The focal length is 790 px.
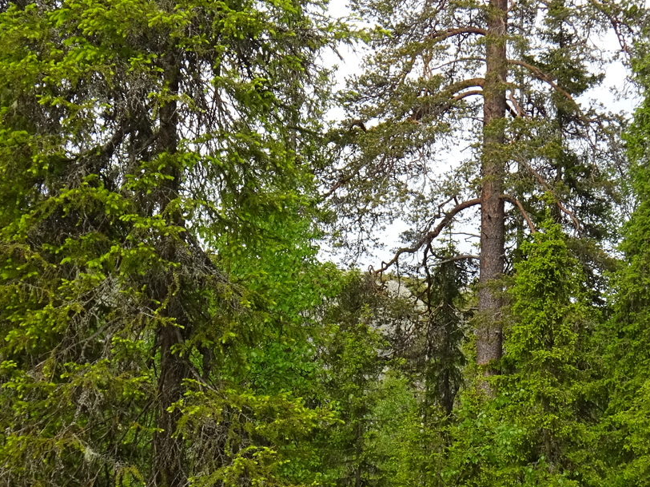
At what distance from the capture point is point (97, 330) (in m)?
8.11

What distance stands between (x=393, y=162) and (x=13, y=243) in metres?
9.12

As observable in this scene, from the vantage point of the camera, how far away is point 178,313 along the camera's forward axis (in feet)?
26.5

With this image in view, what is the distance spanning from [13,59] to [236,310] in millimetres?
3245

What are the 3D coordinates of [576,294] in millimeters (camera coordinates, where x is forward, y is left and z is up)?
(14874, -4907, -992)

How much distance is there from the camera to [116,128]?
8.32 metres

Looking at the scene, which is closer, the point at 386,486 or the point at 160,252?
the point at 160,252

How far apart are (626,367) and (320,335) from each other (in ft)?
26.5

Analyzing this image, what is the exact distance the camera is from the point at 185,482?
25.4ft

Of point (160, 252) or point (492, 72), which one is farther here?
point (492, 72)

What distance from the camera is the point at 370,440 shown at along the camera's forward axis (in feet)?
49.4

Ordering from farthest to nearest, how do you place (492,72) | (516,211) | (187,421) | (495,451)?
(516,211) > (492,72) > (495,451) > (187,421)

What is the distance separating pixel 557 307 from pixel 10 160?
9.74 m

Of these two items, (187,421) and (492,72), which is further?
(492,72)

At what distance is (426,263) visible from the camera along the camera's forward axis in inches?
672

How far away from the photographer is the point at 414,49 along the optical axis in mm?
15602

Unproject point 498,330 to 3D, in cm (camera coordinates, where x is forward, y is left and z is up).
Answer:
(1587, -357, -180)

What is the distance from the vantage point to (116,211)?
7.84 m

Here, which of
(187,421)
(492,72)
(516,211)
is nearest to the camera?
(187,421)

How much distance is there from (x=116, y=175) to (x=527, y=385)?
29.0 feet

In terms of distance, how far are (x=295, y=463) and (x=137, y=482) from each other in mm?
3041

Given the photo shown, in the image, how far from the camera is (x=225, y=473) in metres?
6.95

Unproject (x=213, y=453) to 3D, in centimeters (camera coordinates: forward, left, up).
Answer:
(754, 104, -198)
